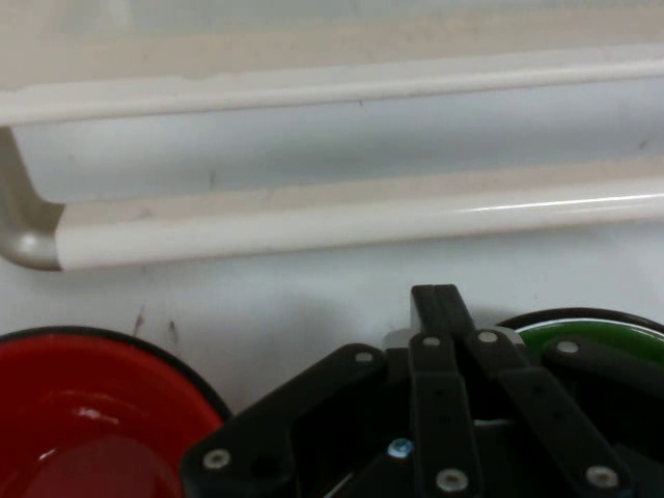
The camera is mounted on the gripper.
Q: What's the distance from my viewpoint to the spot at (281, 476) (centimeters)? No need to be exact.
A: 10 cm
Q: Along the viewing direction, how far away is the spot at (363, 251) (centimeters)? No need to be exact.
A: 29 cm
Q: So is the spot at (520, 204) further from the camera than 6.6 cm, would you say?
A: yep
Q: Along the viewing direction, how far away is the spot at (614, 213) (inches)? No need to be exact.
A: 6 in
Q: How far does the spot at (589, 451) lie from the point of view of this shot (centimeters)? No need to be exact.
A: 10 cm
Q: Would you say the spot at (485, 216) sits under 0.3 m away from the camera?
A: yep
